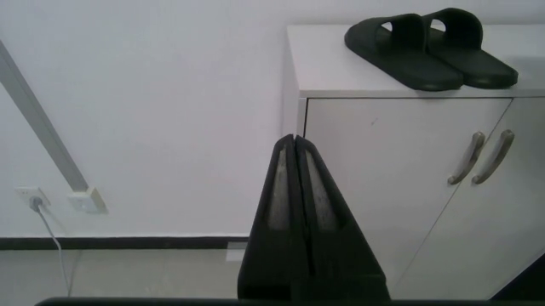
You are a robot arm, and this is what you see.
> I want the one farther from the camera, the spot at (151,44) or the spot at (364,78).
The spot at (151,44) is further away.
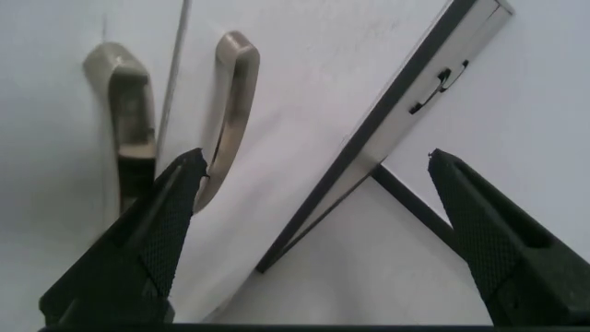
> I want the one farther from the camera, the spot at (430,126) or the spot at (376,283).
The spot at (430,126) is further away.
